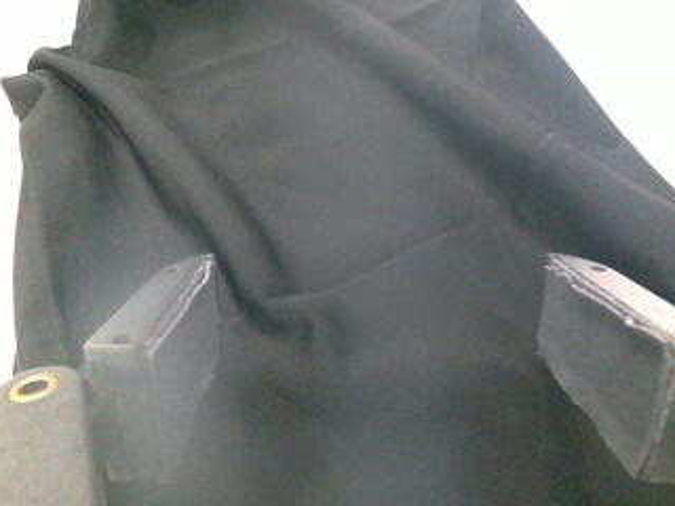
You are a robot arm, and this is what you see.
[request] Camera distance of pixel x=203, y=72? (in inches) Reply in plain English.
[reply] Pixel x=203, y=72 is at a depth of 7.7 inches.
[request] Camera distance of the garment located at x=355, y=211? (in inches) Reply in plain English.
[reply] The garment located at x=355, y=211 is at a depth of 6.4 inches.
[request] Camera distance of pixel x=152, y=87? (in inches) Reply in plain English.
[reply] Pixel x=152, y=87 is at a depth of 7.8 inches.
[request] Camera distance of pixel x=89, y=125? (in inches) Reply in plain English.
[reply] Pixel x=89, y=125 is at a depth of 7.4 inches.
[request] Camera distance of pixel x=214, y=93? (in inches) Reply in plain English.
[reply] Pixel x=214, y=93 is at a depth of 7.5 inches.
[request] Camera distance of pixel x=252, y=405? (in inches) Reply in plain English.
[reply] Pixel x=252, y=405 is at a depth of 5.3 inches.
